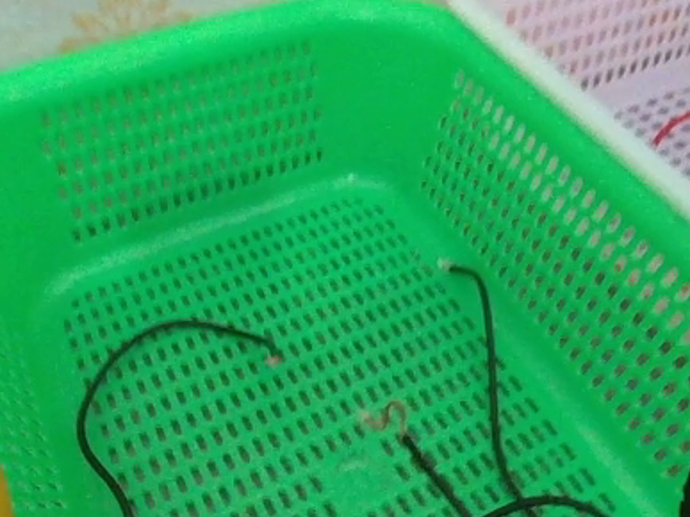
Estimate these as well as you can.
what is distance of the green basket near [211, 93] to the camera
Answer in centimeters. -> Estimated at 32.0 centimeters.
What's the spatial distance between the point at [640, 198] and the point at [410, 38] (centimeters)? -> The distance is about 13.3 centimeters.
